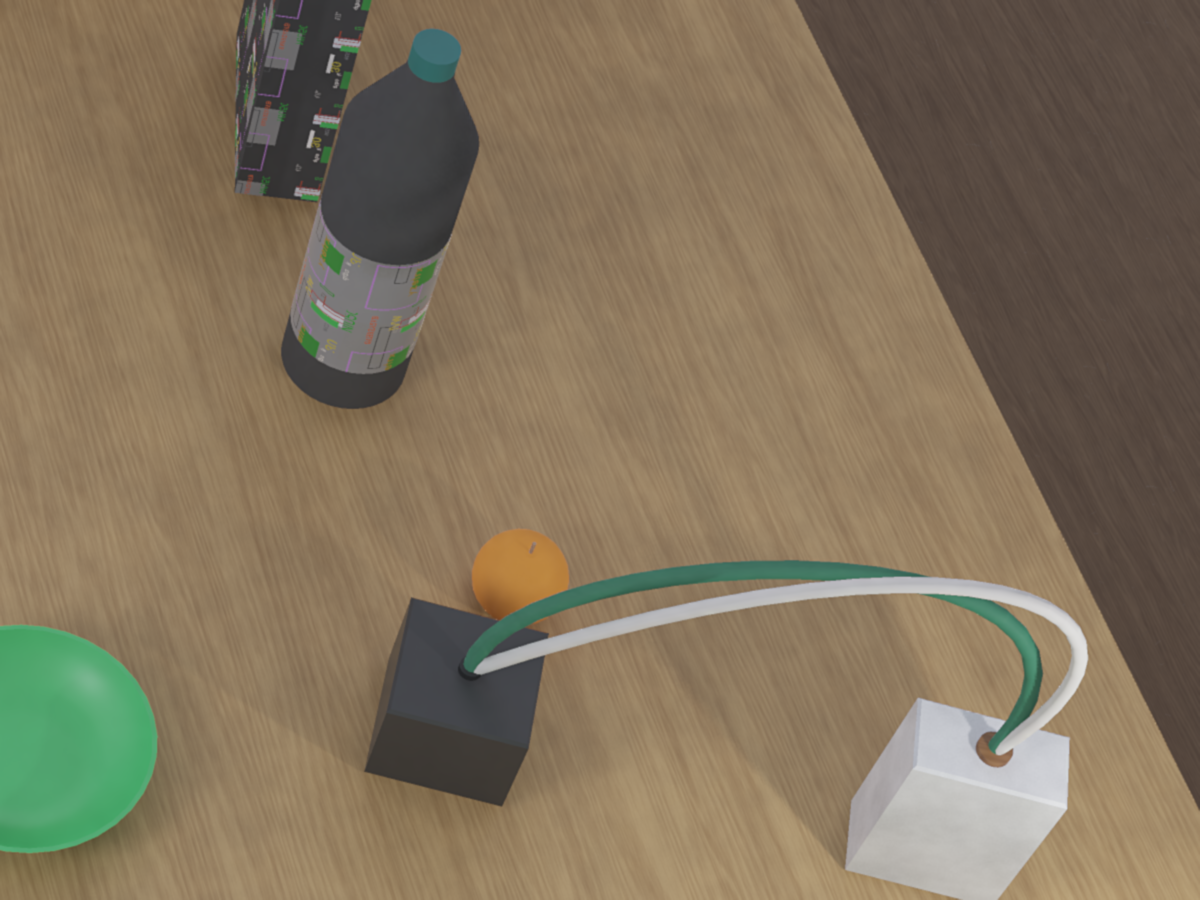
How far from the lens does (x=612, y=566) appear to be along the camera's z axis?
76.71 inches

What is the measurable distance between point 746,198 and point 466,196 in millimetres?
221

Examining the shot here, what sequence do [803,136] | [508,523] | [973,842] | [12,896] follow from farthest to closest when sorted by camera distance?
[803,136]
[508,523]
[973,842]
[12,896]

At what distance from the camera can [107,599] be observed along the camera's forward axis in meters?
1.831

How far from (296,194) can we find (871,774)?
594mm

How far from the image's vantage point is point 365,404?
77.61 inches

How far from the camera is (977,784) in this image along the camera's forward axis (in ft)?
5.758

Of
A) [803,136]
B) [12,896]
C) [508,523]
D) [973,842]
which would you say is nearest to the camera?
[12,896]

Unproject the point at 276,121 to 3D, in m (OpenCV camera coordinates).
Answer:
(-0.225, -0.228, 2.002)

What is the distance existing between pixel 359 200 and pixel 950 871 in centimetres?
56.7

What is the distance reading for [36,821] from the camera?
172.2cm

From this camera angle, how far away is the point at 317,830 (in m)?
1.771

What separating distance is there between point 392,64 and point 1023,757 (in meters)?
0.752

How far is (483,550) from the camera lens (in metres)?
1.876

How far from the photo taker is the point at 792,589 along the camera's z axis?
5.467 ft

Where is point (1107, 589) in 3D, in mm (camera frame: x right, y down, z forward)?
(558, 153, 3170)

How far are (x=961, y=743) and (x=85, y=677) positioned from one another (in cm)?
54.0

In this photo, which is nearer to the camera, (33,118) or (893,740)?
(893,740)

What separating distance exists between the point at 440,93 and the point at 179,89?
399mm

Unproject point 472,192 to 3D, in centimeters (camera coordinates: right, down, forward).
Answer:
(-9.4, -18.9, 211.9)

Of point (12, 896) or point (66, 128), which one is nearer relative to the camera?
point (12, 896)

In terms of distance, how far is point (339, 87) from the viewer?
197.9cm

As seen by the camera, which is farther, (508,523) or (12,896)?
(508,523)
